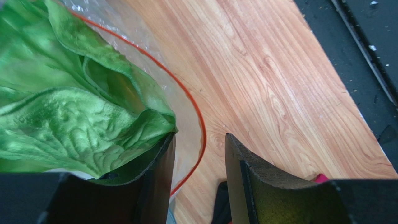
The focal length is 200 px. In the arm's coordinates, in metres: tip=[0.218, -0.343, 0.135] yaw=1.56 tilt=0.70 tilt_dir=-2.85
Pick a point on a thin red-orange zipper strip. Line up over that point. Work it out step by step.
Thin red-orange zipper strip: pixel (203, 133)
Going straight down, the gripper lands at: (224, 108)
Error right in the image ≈ -0.028 m
Error up in the image ≈ -0.036 m
Image right, in the arm's axes = (cos(yaw), sin(yaw)) = (cos(1.56), sin(1.56)) = (0.011, 1.000)
Image up, in the arm's axes = (-sin(yaw), cos(yaw)) = (-1.000, 0.011)
Move = error right × image right + error up × image up = -0.028 × (0.011, 1.000) + (-0.036) × (-1.000, 0.011) = (0.036, -0.028) m
Target = tip + move = (0.218, -0.343) + (0.036, -0.028) = (0.254, -0.371) m
Distance to move = √(0.036² + (-0.028)²) = 0.046 m
Already lined up (within 0.02 m)? 0.046 ≥ 0.02, so no
